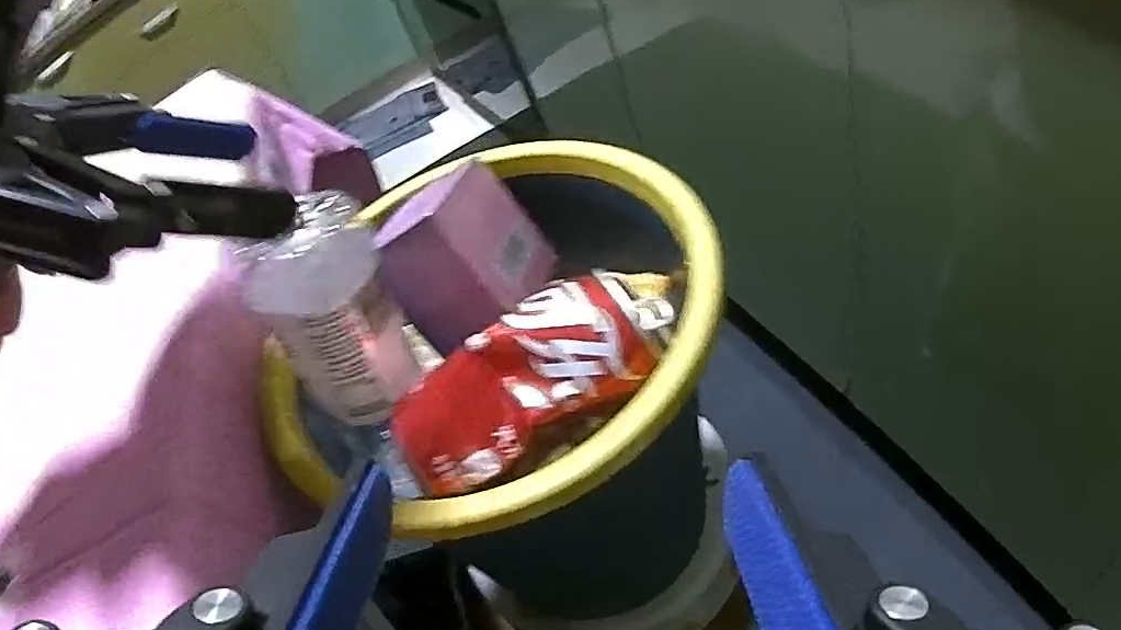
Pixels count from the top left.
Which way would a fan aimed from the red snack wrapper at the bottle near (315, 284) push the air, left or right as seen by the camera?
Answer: Left
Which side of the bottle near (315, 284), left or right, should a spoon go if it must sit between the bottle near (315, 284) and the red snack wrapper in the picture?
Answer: Right
